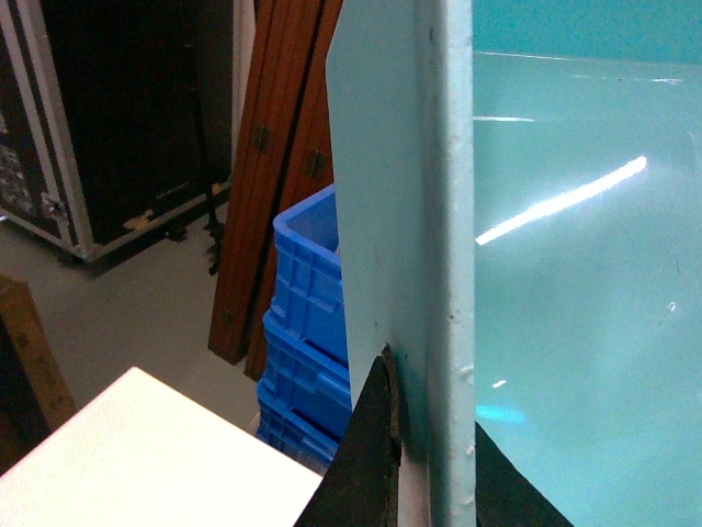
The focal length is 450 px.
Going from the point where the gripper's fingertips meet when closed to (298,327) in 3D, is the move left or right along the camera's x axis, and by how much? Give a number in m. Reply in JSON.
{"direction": "left", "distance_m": 0.091}

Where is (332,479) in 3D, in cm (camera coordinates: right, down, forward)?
(-0.4, 3.0, 6.5)

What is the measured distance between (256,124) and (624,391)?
3.524ft

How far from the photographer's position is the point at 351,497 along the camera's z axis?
0.203ft

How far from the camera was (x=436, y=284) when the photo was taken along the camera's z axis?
0.06m

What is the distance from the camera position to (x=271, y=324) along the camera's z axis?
0.59m

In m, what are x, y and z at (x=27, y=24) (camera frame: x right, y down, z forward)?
(-0.777, -0.584, 1.038)

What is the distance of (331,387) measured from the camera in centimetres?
57.0

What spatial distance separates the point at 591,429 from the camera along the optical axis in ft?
0.58

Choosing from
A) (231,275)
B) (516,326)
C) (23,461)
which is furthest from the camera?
(231,275)

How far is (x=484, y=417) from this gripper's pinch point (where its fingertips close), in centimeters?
8.0

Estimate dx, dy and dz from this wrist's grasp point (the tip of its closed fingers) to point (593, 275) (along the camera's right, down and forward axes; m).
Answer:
(0.081, -0.023, 0.071)

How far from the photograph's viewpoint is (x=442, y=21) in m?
0.06

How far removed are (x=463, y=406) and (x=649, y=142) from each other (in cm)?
16.8

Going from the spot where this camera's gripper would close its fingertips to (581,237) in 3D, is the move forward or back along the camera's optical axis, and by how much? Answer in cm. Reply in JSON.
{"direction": "forward", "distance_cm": 7.0}

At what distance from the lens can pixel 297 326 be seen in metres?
0.58

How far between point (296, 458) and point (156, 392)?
27.2cm

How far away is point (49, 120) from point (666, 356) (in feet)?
4.70

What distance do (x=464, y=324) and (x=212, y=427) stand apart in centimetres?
52.7

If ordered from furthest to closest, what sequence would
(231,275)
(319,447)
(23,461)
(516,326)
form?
(231,275), (319,447), (23,461), (516,326)

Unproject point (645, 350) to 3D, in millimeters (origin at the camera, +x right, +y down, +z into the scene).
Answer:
(115, 31, 179)

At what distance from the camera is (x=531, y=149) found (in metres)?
0.17

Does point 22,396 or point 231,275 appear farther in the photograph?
point 231,275

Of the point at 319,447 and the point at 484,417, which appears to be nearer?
the point at 484,417

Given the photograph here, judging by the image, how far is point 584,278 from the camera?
0.17 meters

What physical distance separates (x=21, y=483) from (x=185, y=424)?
0.16m
